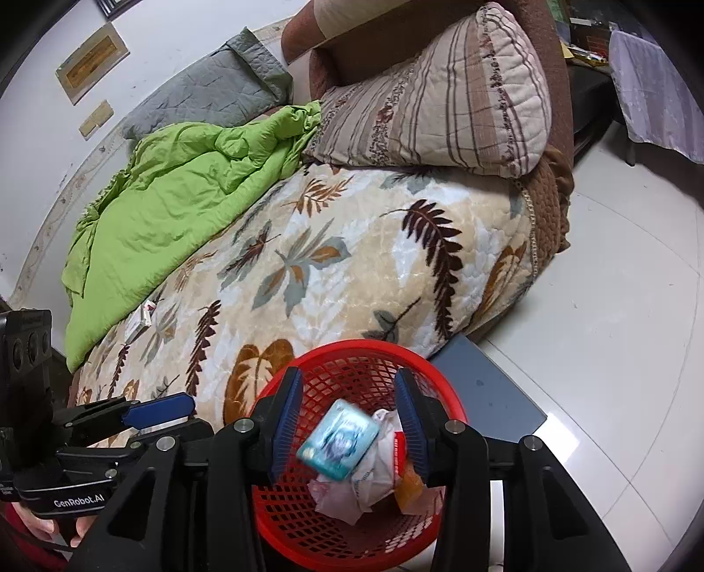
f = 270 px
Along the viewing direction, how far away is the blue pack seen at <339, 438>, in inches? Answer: Its depth is about 9.5 inches.
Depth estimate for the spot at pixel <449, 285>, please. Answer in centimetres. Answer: I'd say 31.0 centimetres.
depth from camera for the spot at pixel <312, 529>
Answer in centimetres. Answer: Maybe 19.2 centimetres.
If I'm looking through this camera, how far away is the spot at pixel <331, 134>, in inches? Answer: Approximately 22.2 inches.
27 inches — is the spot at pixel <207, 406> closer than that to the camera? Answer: yes
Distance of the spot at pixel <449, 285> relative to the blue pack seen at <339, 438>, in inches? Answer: Around 8.4 inches.
